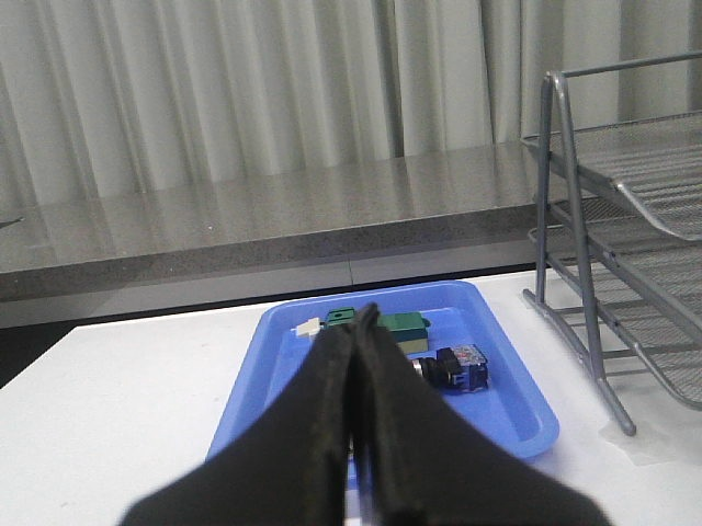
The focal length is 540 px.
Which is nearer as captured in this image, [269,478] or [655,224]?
[269,478]

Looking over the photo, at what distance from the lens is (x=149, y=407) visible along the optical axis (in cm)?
55.1

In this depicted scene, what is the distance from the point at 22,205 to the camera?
4.436 ft

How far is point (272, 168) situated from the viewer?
1313 millimetres

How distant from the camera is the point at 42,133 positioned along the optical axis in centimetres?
130.1

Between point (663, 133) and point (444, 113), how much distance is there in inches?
26.63

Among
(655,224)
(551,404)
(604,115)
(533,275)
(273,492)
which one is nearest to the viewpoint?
(273,492)

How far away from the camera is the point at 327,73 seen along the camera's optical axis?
49.41 inches

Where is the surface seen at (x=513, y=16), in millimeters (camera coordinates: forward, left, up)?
(1203, -360, 492)

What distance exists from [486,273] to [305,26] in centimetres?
76.4

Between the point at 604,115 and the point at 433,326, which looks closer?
the point at 433,326

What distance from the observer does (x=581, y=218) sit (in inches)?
17.48

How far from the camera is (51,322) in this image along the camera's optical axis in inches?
31.76

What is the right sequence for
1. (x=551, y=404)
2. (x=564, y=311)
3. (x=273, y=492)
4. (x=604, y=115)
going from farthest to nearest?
(x=604, y=115)
(x=564, y=311)
(x=551, y=404)
(x=273, y=492)

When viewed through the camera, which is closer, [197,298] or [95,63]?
[197,298]

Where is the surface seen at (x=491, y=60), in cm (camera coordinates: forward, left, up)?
(125.2, -32.5, 41.2)

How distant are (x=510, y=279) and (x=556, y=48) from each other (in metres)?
0.785

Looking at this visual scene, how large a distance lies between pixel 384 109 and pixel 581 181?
866 mm

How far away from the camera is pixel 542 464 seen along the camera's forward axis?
15.58 inches

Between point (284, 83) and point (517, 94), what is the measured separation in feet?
1.798

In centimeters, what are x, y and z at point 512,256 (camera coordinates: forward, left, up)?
(75.2, -22.5, -2.6)

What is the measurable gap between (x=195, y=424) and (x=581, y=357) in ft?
1.182

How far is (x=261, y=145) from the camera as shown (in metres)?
1.311
